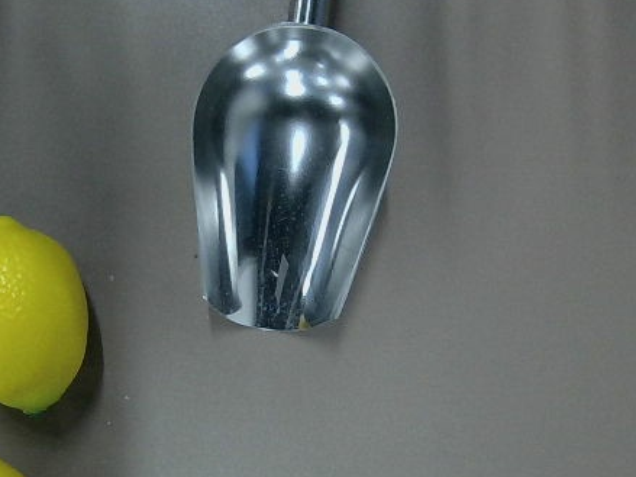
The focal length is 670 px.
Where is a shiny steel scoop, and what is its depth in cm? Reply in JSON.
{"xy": [293, 126], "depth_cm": 32.3}
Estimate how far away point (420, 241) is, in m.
0.363
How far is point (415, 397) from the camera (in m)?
0.366
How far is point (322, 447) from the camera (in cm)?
36.5
